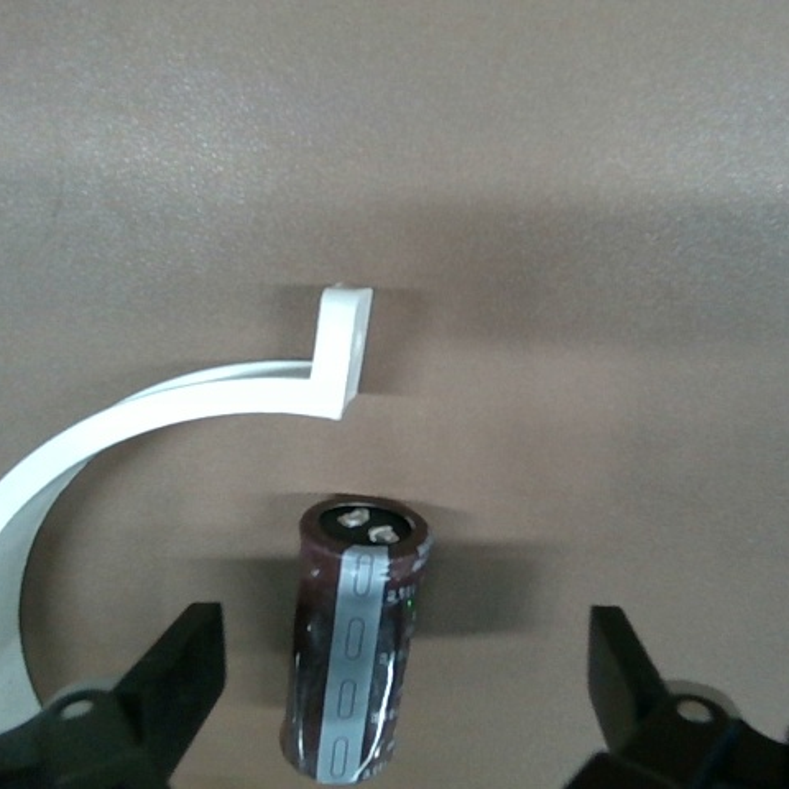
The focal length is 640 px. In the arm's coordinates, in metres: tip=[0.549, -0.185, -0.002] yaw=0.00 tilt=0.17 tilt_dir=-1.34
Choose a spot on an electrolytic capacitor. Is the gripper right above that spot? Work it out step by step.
Electrolytic capacitor: at (357, 638)
Going straight down, the gripper lands at: (405, 642)
Gap right in the picture ≈ -0.009 m
Gap up in the picture ≈ 0.017 m
Picture right, in the arm's axes = (cos(yaw), sin(yaw)) = (cos(0.00), sin(0.00)) = (1.000, 0.000)
Picture up, in the arm's axes = (-sin(yaw), cos(yaw)) = (0.000, 1.000)
Move = gap right × picture right + gap up × picture up = -0.009 × (1.000, 0.000) + 0.017 × (0.000, 1.000) = (-0.009, 0.017) m
Target = tip + move = (0.549, -0.185) + (-0.009, 0.017) = (0.540, -0.168) m
Distance to move = √((-0.009)² + 0.017²) = 0.019 m
Lined up (within 0.02 m)? 0.019 < 0.02, so yes
